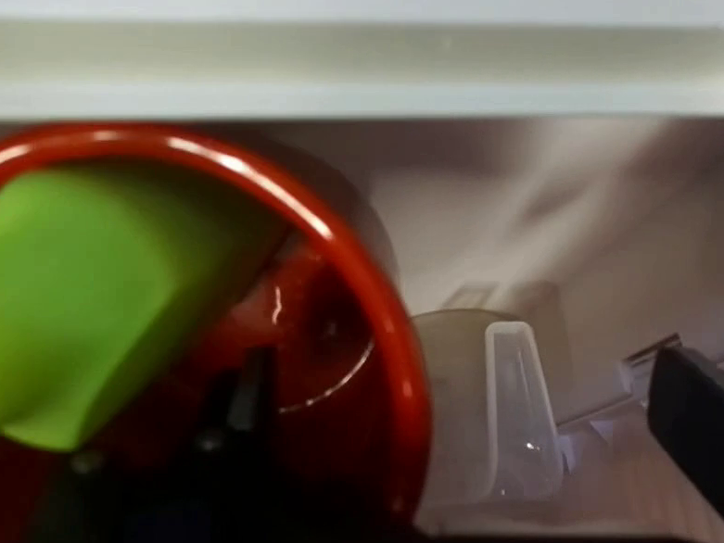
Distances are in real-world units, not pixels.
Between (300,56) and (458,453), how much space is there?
7.80 inches

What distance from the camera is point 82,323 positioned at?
0.100 m

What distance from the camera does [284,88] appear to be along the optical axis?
0.084 metres

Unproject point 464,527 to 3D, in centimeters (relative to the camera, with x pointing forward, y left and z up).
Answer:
(25.9, -3.9, -9.8)

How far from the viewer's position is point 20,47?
0.074m

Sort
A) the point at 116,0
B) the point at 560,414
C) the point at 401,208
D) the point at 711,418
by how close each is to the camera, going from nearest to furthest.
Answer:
the point at 116,0
the point at 711,418
the point at 401,208
the point at 560,414

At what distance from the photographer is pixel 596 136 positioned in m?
0.193

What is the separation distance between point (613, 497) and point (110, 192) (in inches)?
9.64

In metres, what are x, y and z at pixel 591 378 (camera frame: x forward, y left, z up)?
(0.274, -0.091, -0.043)

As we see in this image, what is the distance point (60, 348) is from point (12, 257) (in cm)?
1.6

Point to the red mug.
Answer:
[405,379]

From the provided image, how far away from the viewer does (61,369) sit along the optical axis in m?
0.098

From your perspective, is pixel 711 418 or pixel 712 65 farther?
pixel 711 418

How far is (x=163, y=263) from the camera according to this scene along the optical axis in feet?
0.354

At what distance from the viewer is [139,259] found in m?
0.106

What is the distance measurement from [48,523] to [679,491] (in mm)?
217

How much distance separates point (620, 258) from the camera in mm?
249

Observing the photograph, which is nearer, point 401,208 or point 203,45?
point 203,45
